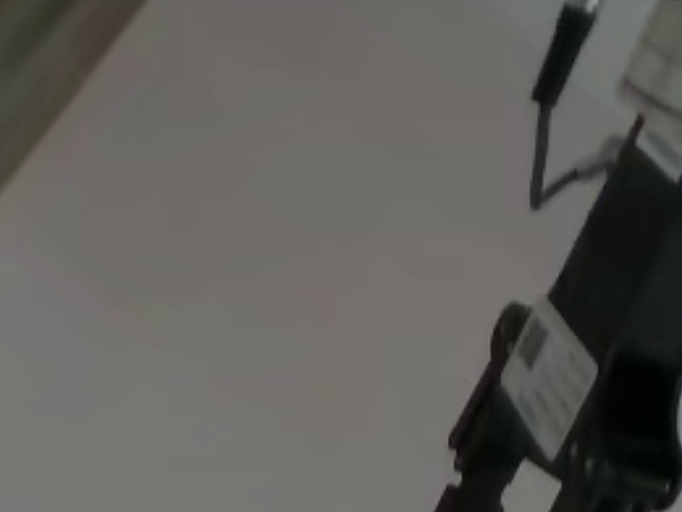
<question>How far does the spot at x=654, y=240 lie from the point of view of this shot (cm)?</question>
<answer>39.9 cm</answer>
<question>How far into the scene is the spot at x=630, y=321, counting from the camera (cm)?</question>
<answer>40.0 cm</answer>
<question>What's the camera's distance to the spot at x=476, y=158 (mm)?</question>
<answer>711 mm</answer>
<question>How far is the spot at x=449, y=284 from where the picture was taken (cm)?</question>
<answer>68.0 cm</answer>
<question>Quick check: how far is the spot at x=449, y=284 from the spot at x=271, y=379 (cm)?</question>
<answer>9.7 cm</answer>
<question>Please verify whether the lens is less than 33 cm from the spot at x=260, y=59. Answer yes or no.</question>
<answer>no</answer>
